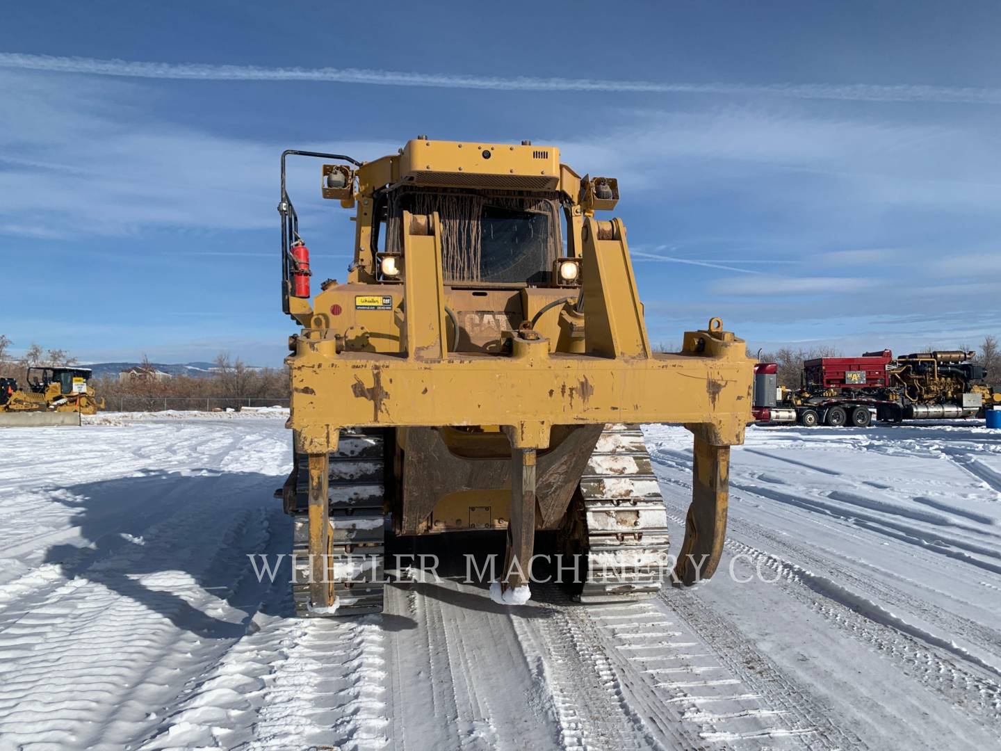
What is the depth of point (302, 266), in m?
4.512
